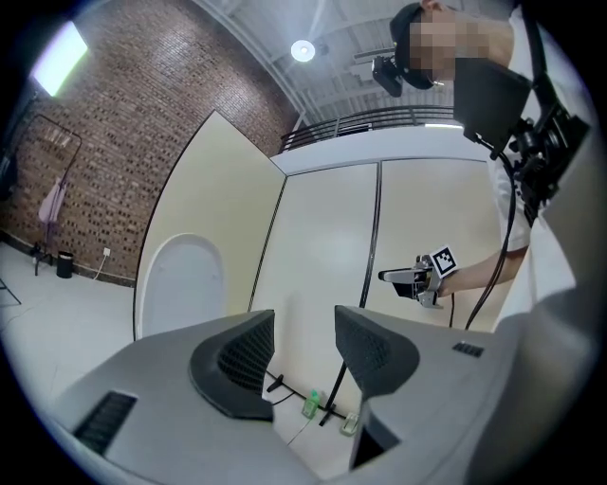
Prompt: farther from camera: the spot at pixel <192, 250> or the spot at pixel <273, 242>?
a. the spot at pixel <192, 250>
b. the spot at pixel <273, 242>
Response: b

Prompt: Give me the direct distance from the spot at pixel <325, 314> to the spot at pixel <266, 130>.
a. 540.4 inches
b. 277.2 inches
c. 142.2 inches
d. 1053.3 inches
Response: c

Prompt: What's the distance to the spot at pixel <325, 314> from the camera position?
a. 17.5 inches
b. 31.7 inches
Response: b

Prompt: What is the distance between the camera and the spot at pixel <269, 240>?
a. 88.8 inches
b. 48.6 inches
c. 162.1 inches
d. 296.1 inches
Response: b

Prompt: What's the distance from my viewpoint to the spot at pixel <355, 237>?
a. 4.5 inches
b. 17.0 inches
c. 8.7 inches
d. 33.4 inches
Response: d

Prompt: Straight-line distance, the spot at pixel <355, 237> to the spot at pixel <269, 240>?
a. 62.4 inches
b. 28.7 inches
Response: b

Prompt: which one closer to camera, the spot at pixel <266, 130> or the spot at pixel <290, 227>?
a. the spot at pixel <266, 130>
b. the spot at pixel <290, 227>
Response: b

